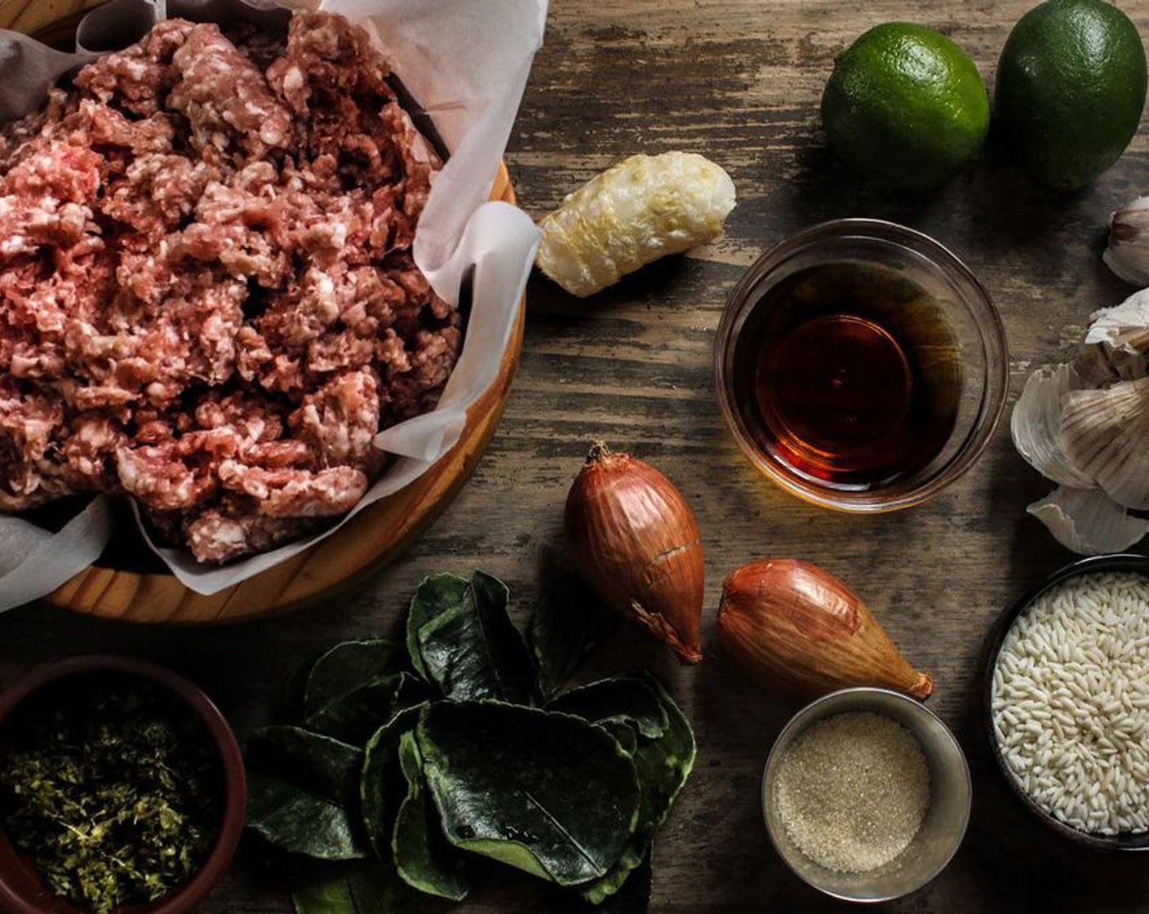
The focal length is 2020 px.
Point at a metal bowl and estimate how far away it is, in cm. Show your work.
Pixel: (937, 814)
Edges: (881, 899), (884, 689)
Size in the image = sqrt((884 - 881)^2 + (899 - 689)^2) = 210 px
True size ≈ 6.4 cm
Depth = focal length * true size / size in the image = 2020 * 6.4 / 210 = 61.6 cm
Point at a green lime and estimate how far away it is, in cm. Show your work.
Pixel: (906, 106)
Edges: (844, 51), (969, 163)
Size in the image = sqrt((969 - 844)^2 + (163 - 51)^2) = 168 px
True size ≈ 5.0 cm
Depth = focal length * true size / size in the image = 2020 * 5.0 / 168 = 60.1 cm
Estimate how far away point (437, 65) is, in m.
0.56
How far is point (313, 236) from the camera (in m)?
0.53
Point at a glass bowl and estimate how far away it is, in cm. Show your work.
Pixel: (906, 301)
Edges: (749, 269), (979, 450)
Size in the image = sqrt((979 - 749)^2 + (450 - 269)^2) = 293 px
True size ≈ 9.1 cm
Depth = focal length * true size / size in the image = 2020 * 9.1 / 293 = 62.7 cm
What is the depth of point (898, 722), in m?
0.63
